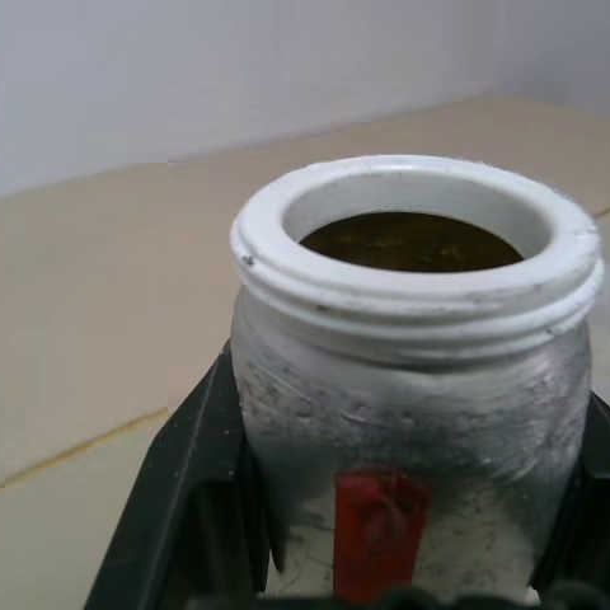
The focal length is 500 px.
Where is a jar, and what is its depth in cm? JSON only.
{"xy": [447, 378], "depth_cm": 5.2}
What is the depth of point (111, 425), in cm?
21.3
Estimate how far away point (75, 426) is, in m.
0.213
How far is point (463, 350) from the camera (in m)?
0.051
